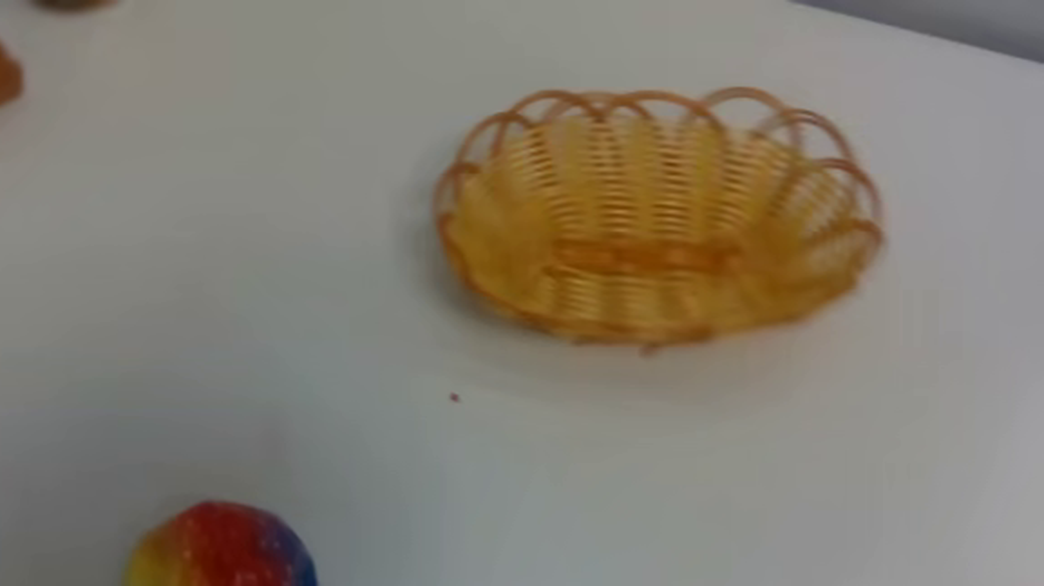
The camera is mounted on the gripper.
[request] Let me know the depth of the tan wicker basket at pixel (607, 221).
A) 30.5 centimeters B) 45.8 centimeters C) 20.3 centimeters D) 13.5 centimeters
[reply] B)
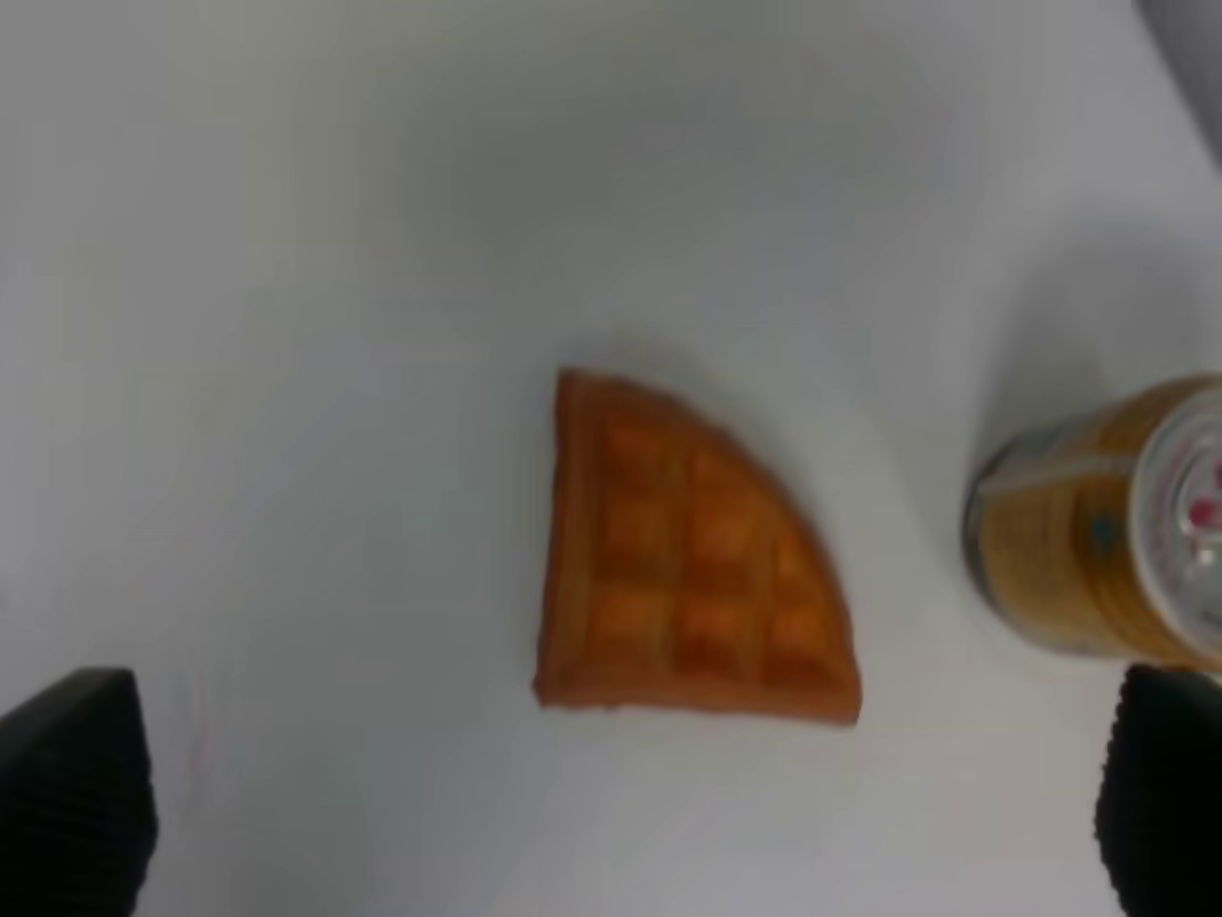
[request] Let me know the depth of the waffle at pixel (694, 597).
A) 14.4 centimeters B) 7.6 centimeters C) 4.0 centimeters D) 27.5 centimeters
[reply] D)
